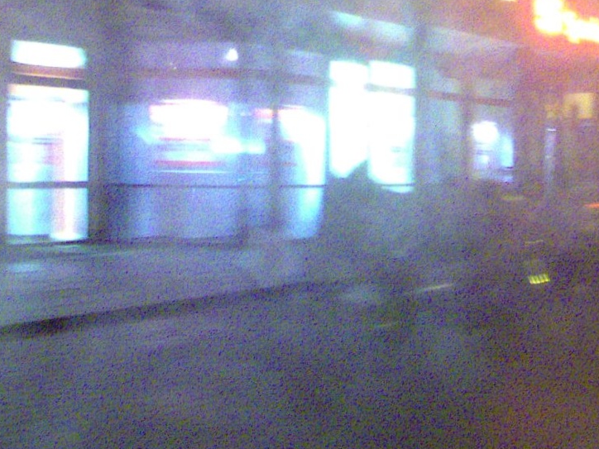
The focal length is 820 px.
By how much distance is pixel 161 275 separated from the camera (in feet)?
28.7

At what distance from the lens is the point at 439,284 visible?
751 centimetres

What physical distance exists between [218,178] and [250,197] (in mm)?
991

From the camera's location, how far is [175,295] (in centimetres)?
787

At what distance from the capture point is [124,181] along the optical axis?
12.0m

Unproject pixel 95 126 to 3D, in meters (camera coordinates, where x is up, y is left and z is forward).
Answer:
(1.40, 3.03, 11.84)

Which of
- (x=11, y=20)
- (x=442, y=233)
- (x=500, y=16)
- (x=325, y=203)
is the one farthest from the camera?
(x=500, y=16)

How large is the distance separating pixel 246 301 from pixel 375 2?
4.87 metres

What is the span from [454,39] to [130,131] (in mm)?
5871

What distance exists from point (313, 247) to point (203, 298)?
4.05 feet

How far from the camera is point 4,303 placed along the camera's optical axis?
23.1 ft

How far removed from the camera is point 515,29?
45.7 feet

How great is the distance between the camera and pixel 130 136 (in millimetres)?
11785

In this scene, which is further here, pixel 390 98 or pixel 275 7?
pixel 390 98

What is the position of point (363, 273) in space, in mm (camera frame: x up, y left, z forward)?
(-426, -557, 7800)

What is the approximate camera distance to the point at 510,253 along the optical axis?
7220 millimetres

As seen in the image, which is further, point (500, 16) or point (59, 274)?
point (500, 16)

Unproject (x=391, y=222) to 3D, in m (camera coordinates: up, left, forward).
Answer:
(0.02, -0.78, 7.47)

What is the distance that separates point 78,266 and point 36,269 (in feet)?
1.77

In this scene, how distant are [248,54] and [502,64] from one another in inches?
282

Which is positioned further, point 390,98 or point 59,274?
point 390,98

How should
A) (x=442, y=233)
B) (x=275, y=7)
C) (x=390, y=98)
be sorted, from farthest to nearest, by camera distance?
(x=390, y=98) → (x=275, y=7) → (x=442, y=233)

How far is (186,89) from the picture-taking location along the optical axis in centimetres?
1243
